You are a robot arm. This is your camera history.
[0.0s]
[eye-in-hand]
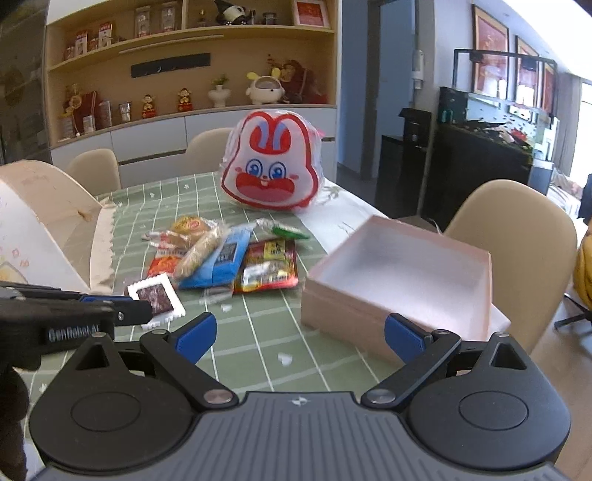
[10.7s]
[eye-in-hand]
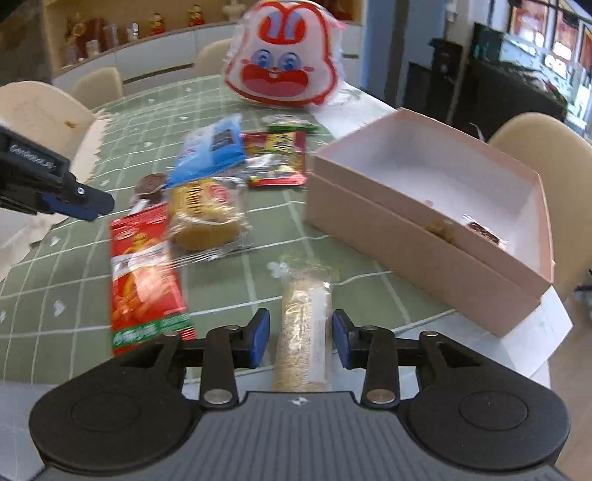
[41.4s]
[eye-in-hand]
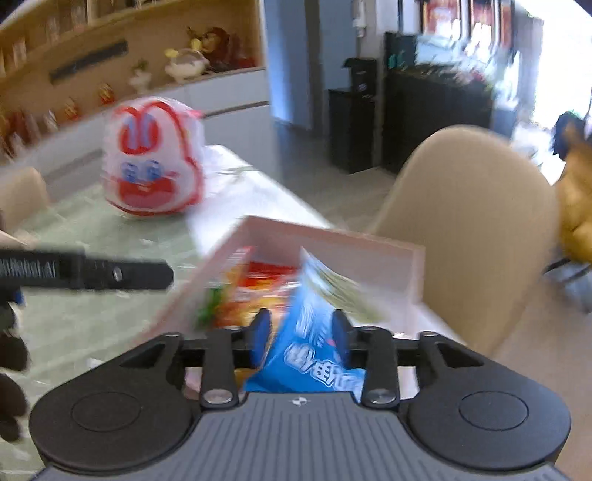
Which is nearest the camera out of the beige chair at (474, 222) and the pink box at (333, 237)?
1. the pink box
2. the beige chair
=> 1. the pink box
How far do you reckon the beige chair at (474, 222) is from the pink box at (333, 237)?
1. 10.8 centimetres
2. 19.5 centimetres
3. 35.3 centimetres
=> 3. 35.3 centimetres
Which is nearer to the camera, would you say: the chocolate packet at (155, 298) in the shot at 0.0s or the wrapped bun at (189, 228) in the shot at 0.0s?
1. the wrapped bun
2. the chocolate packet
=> 2. the chocolate packet
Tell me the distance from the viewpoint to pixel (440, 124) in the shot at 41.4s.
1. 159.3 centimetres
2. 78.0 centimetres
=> 1. 159.3 centimetres
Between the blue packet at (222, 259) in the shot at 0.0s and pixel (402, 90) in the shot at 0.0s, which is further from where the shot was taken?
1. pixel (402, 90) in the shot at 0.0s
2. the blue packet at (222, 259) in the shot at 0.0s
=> 1. pixel (402, 90) in the shot at 0.0s
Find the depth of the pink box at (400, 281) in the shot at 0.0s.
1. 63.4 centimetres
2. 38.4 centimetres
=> 2. 38.4 centimetres
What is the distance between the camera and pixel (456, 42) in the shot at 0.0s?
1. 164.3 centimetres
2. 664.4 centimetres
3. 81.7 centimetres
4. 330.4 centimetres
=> 1. 164.3 centimetres
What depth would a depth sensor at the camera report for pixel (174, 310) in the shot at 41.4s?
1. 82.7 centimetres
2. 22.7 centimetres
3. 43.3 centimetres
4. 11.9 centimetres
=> 2. 22.7 centimetres
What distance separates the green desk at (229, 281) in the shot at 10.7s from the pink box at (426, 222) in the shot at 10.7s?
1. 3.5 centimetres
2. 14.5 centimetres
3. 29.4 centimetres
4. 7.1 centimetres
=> 2. 14.5 centimetres
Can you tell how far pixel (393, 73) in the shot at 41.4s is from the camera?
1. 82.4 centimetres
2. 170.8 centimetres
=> 2. 170.8 centimetres
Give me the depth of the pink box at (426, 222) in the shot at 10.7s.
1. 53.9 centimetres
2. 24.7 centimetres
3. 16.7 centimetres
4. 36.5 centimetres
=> 3. 16.7 centimetres
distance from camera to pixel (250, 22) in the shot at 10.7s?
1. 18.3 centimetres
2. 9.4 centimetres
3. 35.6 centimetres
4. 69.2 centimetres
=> 3. 35.6 centimetres
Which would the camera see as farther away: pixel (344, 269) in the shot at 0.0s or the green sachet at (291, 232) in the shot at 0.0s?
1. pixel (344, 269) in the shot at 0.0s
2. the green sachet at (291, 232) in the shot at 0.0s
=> 2. the green sachet at (291, 232) in the shot at 0.0s
